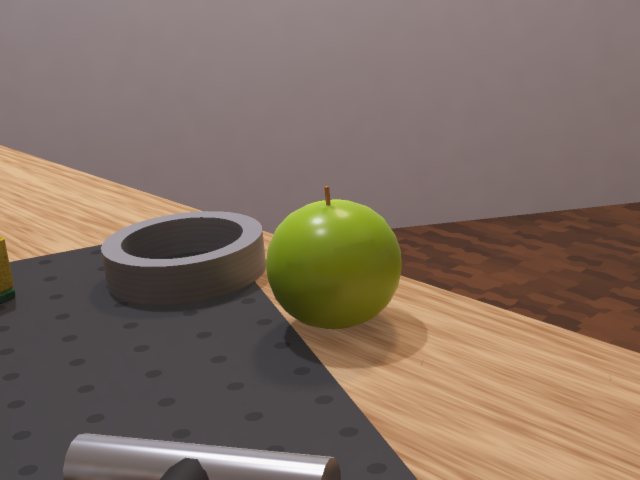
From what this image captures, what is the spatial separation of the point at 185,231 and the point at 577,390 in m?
0.312

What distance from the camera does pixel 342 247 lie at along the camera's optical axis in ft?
1.906

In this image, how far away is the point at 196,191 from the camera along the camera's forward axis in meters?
3.188

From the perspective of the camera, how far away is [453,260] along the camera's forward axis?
298.1 centimetres

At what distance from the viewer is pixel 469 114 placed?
3166 mm

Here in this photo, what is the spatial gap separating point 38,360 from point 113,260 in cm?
9.0

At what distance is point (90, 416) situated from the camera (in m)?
0.547

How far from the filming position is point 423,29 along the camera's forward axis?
10.108 feet

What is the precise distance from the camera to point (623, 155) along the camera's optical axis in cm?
323.5

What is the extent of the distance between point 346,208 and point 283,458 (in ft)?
0.621

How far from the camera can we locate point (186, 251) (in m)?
0.754

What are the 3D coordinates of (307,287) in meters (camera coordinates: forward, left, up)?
(0.584, 0.006, -0.024)

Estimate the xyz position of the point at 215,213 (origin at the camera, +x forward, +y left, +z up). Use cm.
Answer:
(75.0, 6.9, 1.7)

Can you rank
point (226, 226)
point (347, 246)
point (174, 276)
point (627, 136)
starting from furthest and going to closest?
point (627, 136), point (226, 226), point (174, 276), point (347, 246)

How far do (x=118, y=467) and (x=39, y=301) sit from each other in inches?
10.27

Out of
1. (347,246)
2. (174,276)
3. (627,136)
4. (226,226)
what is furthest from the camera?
(627,136)

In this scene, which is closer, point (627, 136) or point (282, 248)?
point (282, 248)

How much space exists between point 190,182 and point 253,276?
2.512 meters

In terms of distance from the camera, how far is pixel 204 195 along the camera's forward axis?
125.74 inches

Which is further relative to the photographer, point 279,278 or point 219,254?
point 219,254

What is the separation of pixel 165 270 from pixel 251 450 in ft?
0.761

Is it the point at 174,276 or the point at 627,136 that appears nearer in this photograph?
the point at 174,276

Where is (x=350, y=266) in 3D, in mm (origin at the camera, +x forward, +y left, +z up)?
(580, -15, -13)
